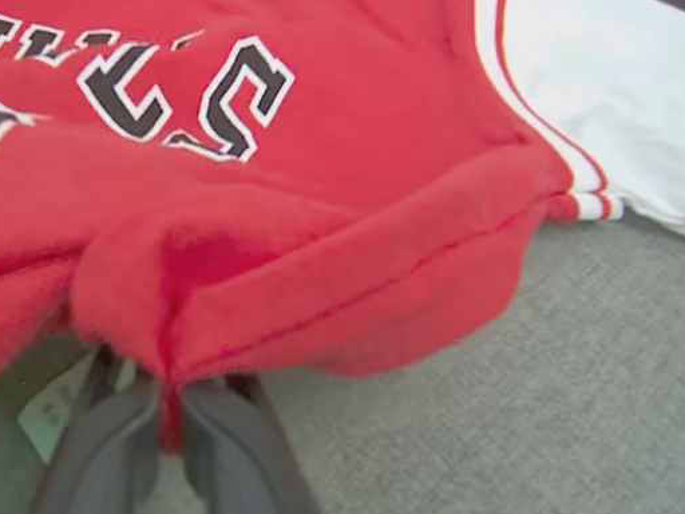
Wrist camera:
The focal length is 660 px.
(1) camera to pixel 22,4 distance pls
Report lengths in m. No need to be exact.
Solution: 0.19m
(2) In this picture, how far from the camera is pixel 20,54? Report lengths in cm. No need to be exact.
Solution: 18cm
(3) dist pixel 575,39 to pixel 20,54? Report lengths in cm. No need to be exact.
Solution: 19cm
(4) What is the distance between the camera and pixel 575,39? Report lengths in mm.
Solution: 257mm
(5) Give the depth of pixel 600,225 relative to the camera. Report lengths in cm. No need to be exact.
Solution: 21cm
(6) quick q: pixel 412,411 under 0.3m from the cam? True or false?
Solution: True
